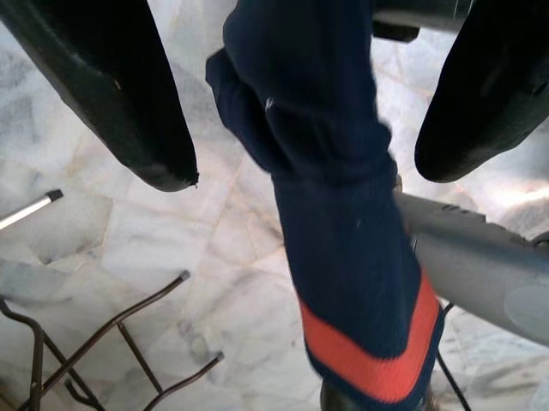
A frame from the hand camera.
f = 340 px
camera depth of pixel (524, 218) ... 0.975 m
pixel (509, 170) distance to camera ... 0.895 m
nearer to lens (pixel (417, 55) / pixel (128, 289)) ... pixel (417, 55)
